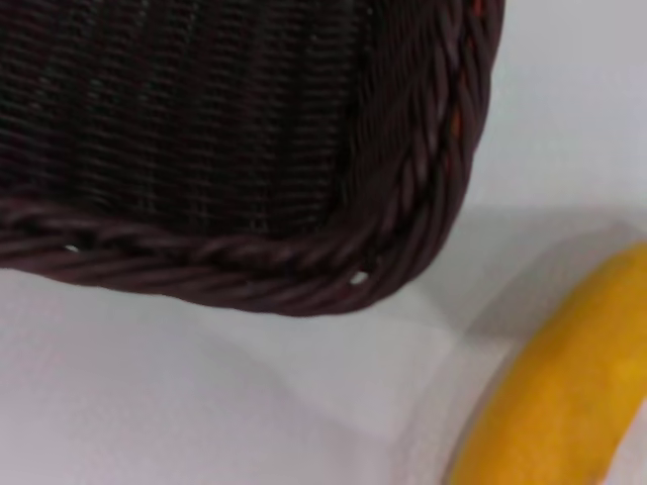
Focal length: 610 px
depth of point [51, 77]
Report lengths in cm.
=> 26.9 cm
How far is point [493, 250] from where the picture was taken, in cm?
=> 26.4 cm
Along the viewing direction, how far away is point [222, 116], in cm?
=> 26.6 cm
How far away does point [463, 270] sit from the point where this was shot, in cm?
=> 26.1 cm
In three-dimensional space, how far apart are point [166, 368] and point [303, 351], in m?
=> 0.056 m
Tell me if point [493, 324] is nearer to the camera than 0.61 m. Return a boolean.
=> True
